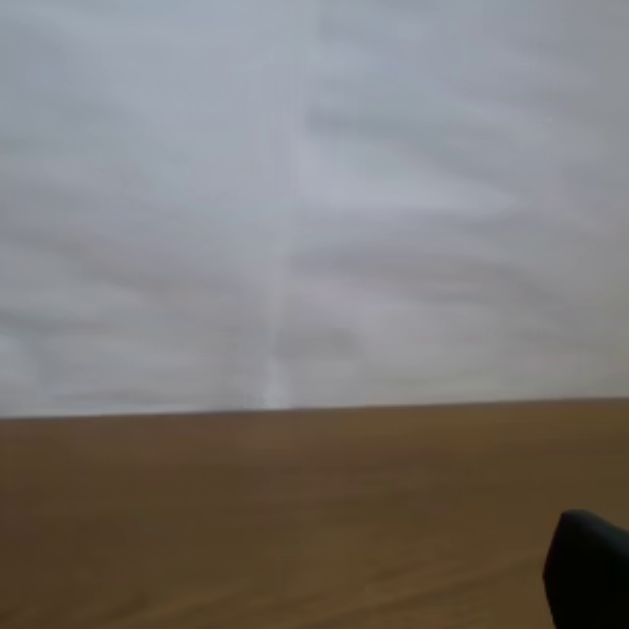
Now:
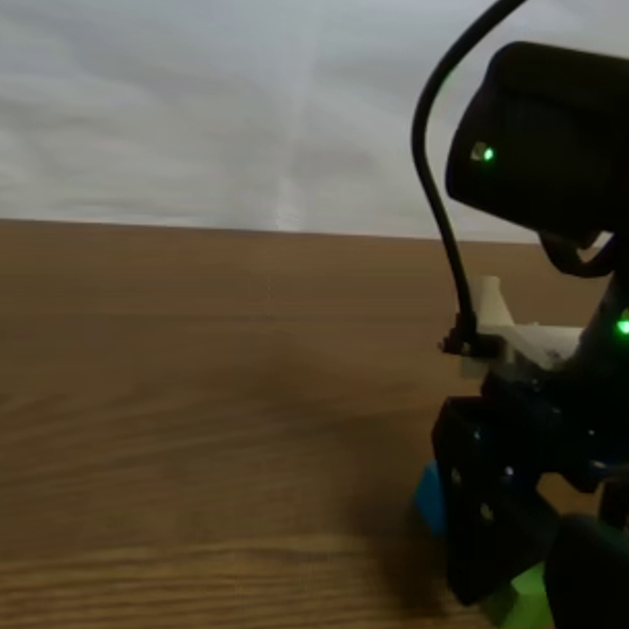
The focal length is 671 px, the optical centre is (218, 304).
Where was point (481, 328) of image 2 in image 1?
moved
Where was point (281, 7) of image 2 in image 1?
[255, 214]
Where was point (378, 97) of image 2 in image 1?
[351, 283]
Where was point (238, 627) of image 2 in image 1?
out of view
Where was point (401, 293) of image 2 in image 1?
[390, 469]
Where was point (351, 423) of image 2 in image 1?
[348, 618]
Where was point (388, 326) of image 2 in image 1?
[380, 506]
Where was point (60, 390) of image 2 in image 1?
[62, 603]
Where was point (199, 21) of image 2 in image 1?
[182, 232]
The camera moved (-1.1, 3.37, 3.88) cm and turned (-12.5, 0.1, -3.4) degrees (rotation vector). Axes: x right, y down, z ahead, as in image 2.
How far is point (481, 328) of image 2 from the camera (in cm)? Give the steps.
Same point in image 1: it moved, so can't triangulate
Depth: about 32.7 cm
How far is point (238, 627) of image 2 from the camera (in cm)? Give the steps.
Same point in image 1: out of view, so can't triangulate
Depth: about 28.9 cm
